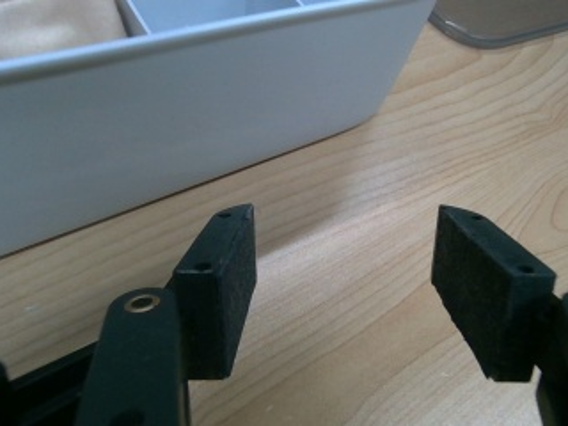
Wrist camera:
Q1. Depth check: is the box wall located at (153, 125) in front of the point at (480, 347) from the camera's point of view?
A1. no

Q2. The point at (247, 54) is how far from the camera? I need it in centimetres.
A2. 11.6

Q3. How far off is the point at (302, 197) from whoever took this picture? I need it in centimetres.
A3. 17.4

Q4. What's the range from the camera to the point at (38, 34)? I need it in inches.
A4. 5.2

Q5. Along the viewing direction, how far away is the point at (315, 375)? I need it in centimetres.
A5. 13.6

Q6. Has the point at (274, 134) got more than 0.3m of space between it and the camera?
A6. no

